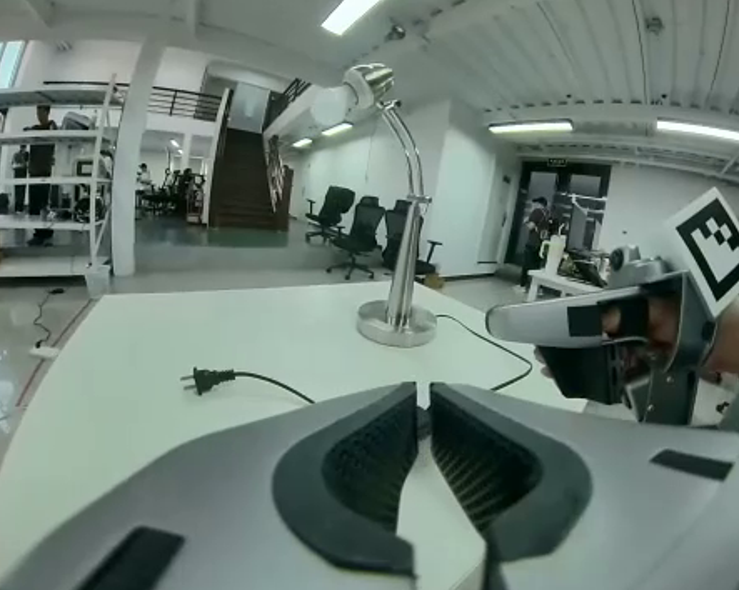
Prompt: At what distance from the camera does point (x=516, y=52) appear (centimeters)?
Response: 155 cm

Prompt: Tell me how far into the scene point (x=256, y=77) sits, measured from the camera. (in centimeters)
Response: 362 cm

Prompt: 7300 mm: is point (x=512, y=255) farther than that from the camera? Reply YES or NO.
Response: NO

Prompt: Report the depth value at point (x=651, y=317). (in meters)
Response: 0.09 m

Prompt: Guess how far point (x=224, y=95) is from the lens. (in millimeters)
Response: 3799 mm

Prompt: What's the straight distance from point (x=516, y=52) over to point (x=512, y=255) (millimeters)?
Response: 3576 mm

